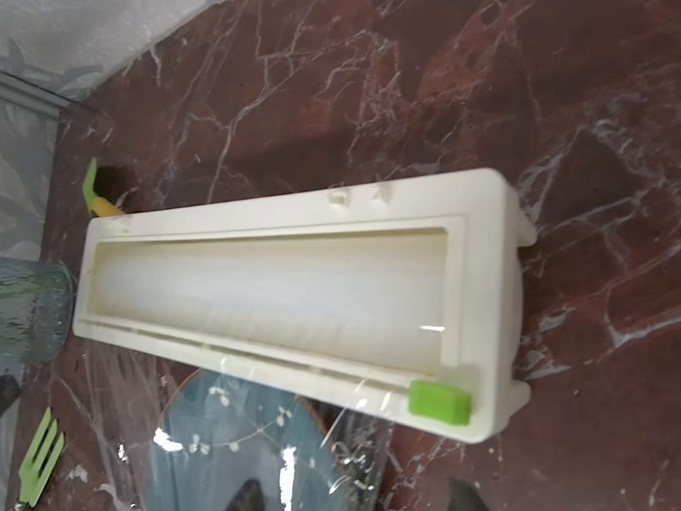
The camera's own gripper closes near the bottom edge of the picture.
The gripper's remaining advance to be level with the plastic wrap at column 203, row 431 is 0.168 m.
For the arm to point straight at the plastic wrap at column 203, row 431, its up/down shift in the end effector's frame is 0.164 m down.
